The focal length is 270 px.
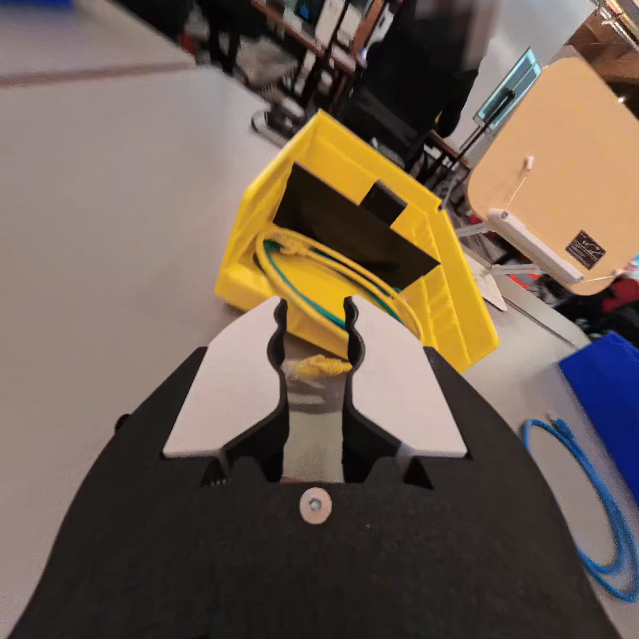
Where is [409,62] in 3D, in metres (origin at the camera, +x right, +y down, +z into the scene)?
(0.457, -1.300, 1.357)

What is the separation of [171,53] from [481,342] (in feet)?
2.347

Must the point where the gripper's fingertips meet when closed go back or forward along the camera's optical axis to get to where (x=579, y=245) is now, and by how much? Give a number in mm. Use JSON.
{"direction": "forward", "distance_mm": 321}

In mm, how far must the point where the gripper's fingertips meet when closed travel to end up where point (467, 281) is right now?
193

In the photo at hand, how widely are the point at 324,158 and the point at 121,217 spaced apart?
0.271 meters

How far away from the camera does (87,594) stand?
39mm

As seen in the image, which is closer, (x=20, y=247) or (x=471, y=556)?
(x=471, y=556)

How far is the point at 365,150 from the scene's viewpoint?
0.369 m

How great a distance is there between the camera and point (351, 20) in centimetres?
338.7

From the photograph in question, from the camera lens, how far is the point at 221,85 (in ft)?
1.680

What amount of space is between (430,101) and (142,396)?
6.268ft

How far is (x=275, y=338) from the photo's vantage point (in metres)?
0.097

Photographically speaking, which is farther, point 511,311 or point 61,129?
point 511,311

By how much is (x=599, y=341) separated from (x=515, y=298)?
19.8 cm

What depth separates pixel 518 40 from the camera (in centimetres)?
451.6

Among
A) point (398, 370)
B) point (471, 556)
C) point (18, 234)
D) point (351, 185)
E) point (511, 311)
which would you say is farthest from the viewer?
point (511, 311)

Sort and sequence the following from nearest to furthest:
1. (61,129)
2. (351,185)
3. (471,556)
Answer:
1. (471,556)
2. (61,129)
3. (351,185)

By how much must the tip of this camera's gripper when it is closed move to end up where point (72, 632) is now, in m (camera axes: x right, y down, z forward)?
(-0.032, 0.053, -0.107)

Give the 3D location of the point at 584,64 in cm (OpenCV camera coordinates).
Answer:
(37.7, -36.4, 38.2)

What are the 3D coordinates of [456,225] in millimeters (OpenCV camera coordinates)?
(1879, -1285, 3678)

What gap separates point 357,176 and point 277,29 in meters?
2.233

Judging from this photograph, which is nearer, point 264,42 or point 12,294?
point 12,294

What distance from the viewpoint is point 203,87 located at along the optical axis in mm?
469

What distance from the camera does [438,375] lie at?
82mm

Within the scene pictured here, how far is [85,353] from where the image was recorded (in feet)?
0.516

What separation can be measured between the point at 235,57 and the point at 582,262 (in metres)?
2.661

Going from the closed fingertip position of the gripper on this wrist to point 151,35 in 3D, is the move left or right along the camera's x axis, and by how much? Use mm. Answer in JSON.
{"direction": "left", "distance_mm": 313}
